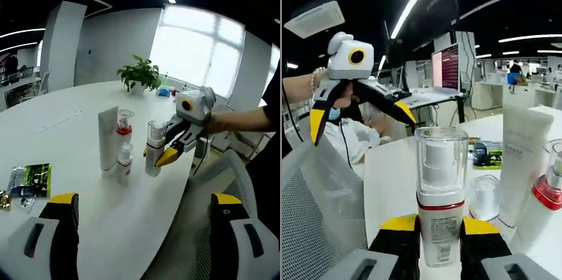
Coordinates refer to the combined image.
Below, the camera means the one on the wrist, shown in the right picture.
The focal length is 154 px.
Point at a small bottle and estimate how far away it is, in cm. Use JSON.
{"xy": [483, 198], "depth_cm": 13.3}
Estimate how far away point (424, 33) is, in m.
0.69
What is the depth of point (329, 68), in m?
0.17
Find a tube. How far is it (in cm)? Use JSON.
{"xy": [521, 157], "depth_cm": 14.0}
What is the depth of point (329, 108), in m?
0.17
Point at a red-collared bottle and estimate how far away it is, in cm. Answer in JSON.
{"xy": [550, 190], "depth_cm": 10.2}
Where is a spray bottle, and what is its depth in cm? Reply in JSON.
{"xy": [440, 198], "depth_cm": 7.9}
